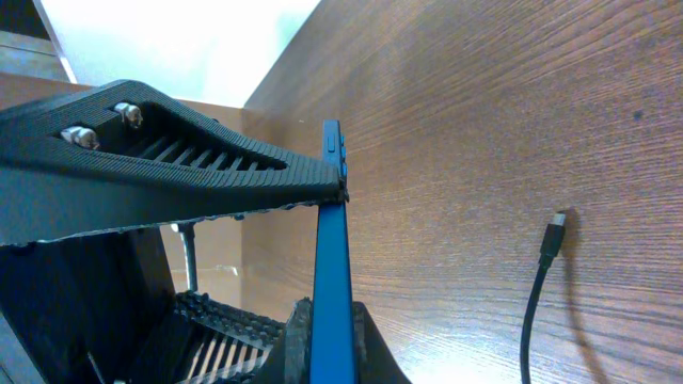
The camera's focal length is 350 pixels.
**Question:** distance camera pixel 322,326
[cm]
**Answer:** 6.8 centimetres, roughly.

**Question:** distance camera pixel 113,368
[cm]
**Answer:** 12.2 centimetres, roughly.

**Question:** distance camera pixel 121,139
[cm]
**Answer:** 9.3 centimetres, roughly.

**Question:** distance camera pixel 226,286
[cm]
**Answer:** 82.5 centimetres, roughly.

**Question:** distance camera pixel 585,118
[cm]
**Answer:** 19.4 centimetres, roughly.

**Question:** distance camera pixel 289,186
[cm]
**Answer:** 9.0 centimetres, roughly.

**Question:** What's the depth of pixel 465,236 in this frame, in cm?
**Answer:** Maybe 26.4 centimetres.

